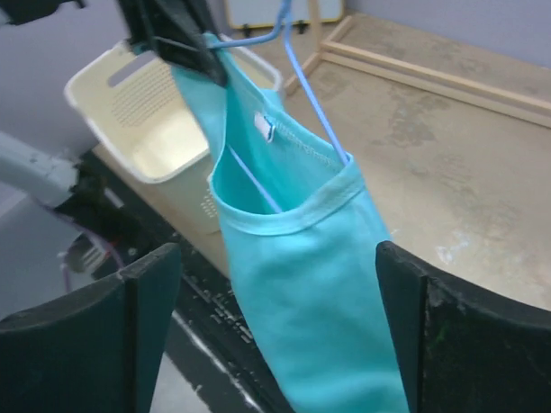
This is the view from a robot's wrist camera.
the spot at [308, 176] distance to camera	9.4 in.
dist the spot at [308, 176] to the spot at [393, 282]	4.9 in.
the spot at [5, 309] distance from viewpoint	25.8 in.
distance the spot at [5, 309] to the spot at [237, 166]	24.6 in.
